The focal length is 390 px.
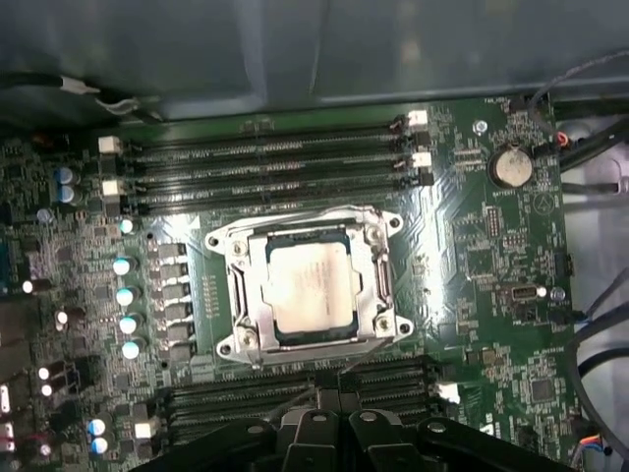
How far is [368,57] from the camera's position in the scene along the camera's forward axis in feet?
0.506

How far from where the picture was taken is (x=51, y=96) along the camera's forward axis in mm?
160

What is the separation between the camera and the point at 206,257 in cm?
20.1

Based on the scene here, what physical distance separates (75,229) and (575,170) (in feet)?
0.930

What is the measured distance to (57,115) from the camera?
0.179 m

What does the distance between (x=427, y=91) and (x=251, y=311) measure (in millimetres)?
145

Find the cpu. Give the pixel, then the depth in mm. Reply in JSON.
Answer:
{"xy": [309, 287], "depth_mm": 197}

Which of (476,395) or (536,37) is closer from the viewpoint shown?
(536,37)

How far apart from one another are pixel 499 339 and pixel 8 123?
0.863 feet

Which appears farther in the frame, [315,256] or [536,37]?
[315,256]

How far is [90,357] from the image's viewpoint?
198mm

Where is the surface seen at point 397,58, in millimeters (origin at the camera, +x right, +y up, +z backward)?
(34, 74, -158)

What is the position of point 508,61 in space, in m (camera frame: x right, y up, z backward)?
(0.087, 0.080, -0.171)

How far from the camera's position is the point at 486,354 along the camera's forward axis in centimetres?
21.0

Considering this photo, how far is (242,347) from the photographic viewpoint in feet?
0.653

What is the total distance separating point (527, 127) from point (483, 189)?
1.69 inches

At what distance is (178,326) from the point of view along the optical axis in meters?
0.194
